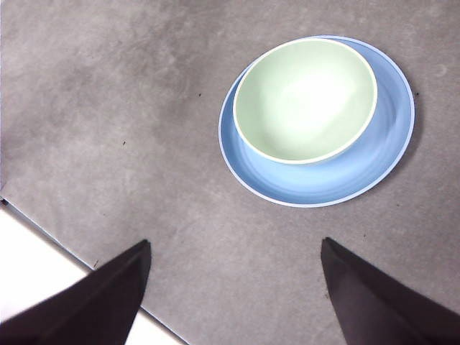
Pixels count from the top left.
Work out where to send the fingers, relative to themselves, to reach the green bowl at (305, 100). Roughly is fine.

Should be 3 inches to the right, 0 inches up and 11 inches forward.

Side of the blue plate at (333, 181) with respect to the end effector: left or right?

The answer is right.

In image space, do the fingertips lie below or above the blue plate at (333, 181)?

The fingertips appear below the blue plate at (333, 181) in the image.

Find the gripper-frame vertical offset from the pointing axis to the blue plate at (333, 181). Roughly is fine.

The up/down offset of the blue plate at (333, 181) from the tool axis, in the gripper frame, is 2 inches down.

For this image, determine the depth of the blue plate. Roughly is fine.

It's about 13 inches away.

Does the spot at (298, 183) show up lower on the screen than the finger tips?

No.

